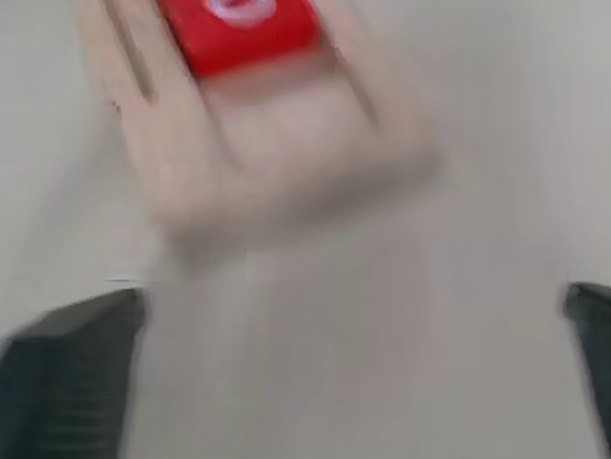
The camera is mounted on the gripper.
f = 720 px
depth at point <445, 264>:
15 centimeters
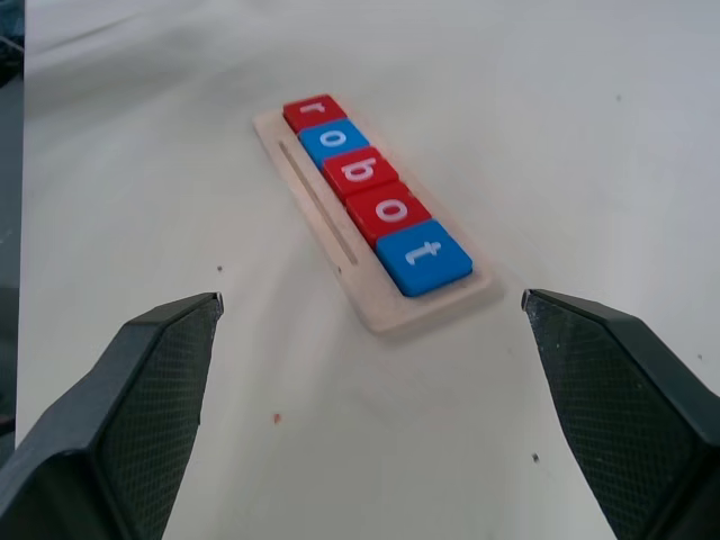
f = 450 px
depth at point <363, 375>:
15 centimeters
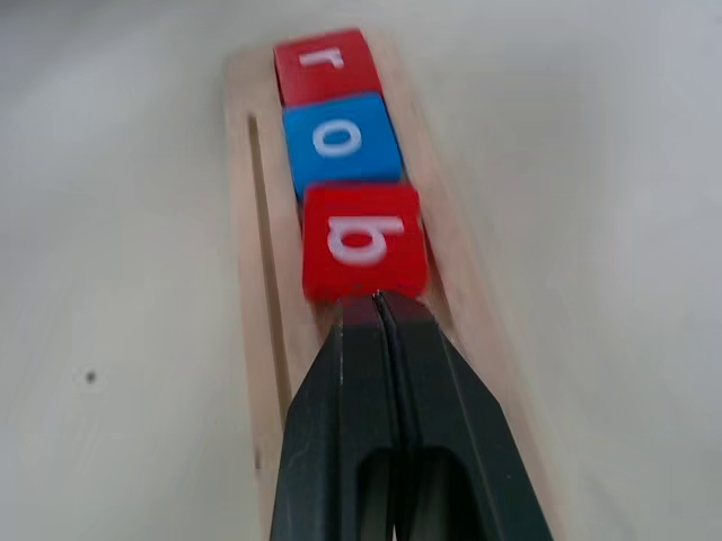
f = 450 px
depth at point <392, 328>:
7 centimeters
